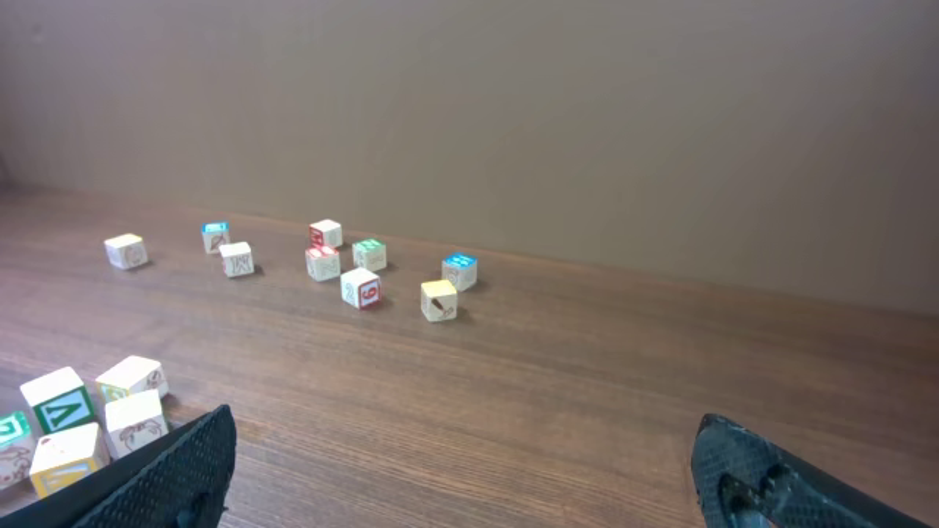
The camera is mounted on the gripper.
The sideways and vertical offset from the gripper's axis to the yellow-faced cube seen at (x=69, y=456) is 23.4 cm left and 14.9 cm down.
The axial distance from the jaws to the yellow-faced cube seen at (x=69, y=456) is 13.2 cm.
